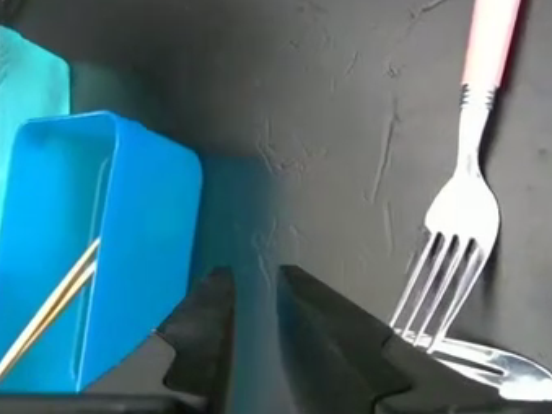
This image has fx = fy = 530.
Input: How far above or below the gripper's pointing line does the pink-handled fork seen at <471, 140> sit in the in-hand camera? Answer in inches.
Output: up: 0.3 inches
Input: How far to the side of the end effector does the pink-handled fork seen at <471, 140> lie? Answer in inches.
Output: right: 3.4 inches
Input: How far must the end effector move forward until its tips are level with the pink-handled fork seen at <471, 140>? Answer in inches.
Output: 3.5 inches
